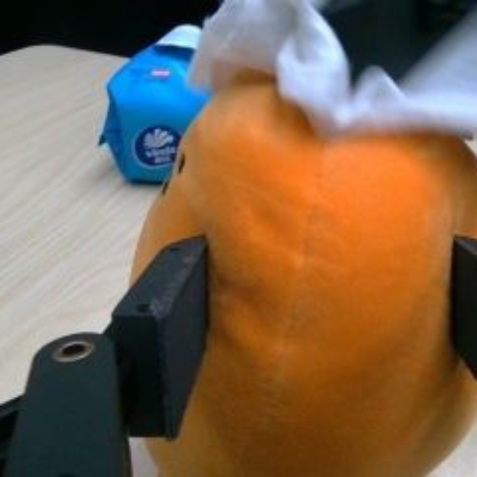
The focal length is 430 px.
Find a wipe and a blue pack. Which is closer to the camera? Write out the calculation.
Wipe: at (271, 36), depth ≈ 8.7 cm
Blue pack: at (154, 102), depth ≈ 26.4 cm
Depths: 8.7 < 26.4
Closer to the camera: wipe
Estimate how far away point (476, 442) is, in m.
0.17
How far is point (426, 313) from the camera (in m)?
0.08
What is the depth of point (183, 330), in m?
0.07
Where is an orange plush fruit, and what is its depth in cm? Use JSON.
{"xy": [338, 392], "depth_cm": 7.6}
